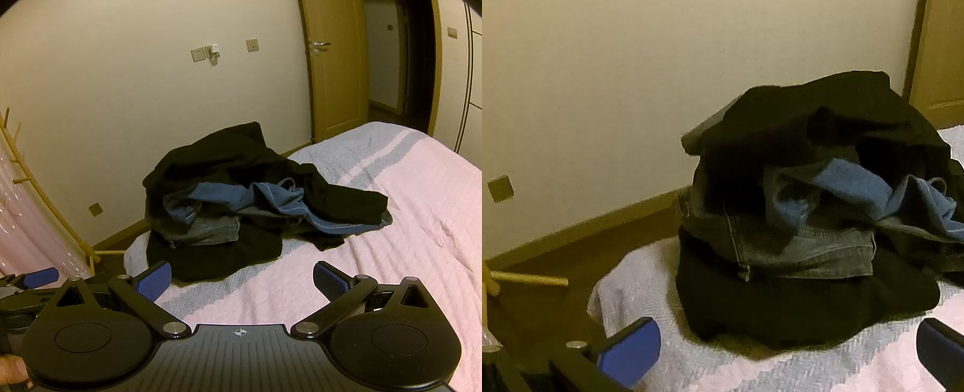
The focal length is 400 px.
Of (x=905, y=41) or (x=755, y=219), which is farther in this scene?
(x=905, y=41)

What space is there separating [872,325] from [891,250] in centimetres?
11.0

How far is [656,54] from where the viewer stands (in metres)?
1.277

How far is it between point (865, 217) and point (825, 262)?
7.8 centimetres

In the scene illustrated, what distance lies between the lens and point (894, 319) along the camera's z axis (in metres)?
0.497

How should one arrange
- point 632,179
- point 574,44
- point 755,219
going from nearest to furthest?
point 755,219
point 574,44
point 632,179

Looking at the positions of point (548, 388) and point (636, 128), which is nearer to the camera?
point (548, 388)

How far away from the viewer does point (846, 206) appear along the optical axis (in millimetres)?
476

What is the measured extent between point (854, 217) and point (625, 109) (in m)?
1.048

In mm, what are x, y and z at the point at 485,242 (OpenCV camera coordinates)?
(-925, 146, 1346)

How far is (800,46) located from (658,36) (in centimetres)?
55.4

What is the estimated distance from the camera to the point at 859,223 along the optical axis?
49.6 centimetres

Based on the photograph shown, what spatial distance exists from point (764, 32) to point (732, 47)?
0.427 ft

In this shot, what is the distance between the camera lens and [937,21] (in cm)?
152.3

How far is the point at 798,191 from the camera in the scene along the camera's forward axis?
44.2cm

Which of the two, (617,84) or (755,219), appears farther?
(617,84)

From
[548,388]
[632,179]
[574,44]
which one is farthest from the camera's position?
[632,179]

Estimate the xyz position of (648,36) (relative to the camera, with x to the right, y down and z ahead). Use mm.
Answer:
(-258, -520, 1228)

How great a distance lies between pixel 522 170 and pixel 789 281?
1143mm

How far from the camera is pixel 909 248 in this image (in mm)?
528

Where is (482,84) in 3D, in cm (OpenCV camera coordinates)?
(-76.8, -36.1, 106.2)

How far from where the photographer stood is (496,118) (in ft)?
3.757

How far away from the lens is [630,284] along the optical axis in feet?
1.896
